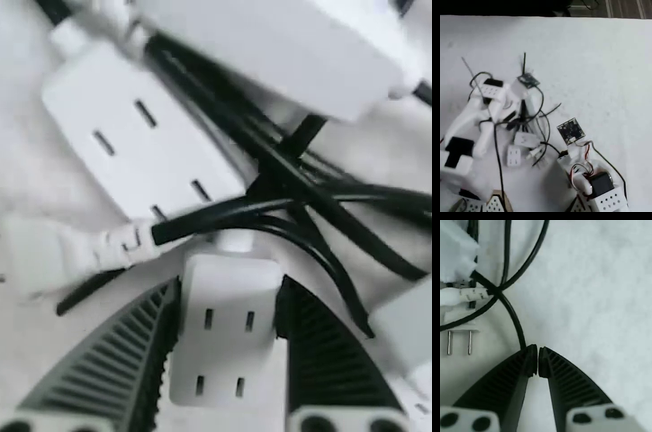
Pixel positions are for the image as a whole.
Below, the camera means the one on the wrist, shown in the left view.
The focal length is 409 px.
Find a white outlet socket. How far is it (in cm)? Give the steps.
Location: (224, 359)
Opposite edges: (182, 327), (276, 338)
Size in pixels = sqrt((276 - 182)^2 + (338 - 327)^2) = 95 px
True size: about 2.8 cm
Depth = focal length * true size / size in pixels = 409 * 2.8 / 95 = 12.1 cm
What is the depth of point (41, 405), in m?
0.079
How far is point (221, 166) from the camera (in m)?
0.108
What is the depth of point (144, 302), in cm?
11.1
